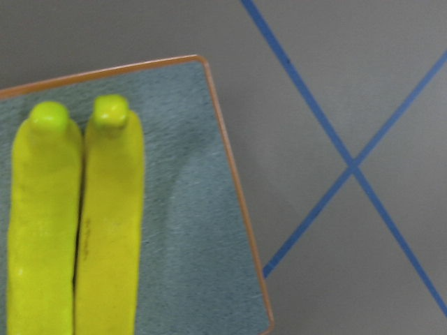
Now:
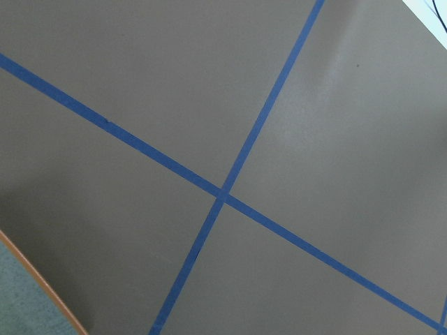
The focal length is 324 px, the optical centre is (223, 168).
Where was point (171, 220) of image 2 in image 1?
[309, 174]
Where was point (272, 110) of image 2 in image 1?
[414, 102]
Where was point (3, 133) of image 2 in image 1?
[208, 42]
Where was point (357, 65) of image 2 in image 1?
out of view
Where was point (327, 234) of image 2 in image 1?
[420, 233]
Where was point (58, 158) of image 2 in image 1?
[243, 82]
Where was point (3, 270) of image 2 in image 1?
[211, 165]
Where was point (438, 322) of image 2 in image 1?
out of view
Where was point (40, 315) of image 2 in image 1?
[224, 217]
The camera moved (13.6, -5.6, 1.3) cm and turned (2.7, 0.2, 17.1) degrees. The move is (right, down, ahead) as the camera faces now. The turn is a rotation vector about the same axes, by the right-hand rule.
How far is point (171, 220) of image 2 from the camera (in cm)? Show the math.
Match in image 1: (309, 174)
Lens distortion: small
With the camera's turn undone = (309, 174) rotated by (-2.7, -0.2, -17.1) degrees = (308, 164)
Shift in x = 308 − 171 = 137 px
Pixels from centre = 308 − 223 = 85 px
Depth = (focal length × move right − pixels from centre × move ahead) / shift = (324 × 13.6 − 85 × 1.3) / 137 = (4406.4 − 110.5) / 137 = 4295.9 / 137 = 31.4 cm
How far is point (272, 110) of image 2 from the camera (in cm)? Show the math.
Match in image 1: (414, 102)
Lens distortion: small
With the camera's turn undone = (414, 102) rotated by (-2.7, -0.2, -17.1) degrees = (385, 66)
Shift in x = 385 − 272 = 113 px
Pixels from centre = 385 − 223 = 162 px
Depth = (focal length × move right − pixels from centre × move ahead) / shift = (324 × 13.6 − 162 × 1.3) / 113 = (4406.4 − 210.6) / 113 = 4195.8 / 113 = 37.1 cm
